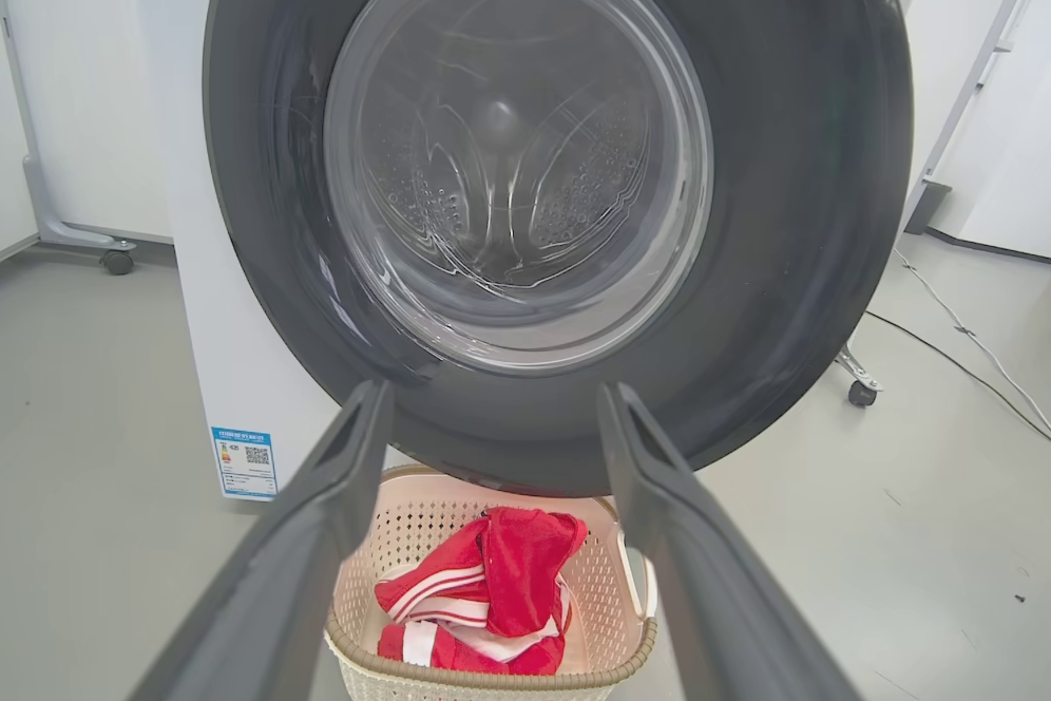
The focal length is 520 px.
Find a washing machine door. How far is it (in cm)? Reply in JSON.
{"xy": [778, 206], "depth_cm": 28.1}
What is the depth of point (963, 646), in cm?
62.2
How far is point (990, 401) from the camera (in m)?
1.235
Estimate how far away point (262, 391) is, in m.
0.530
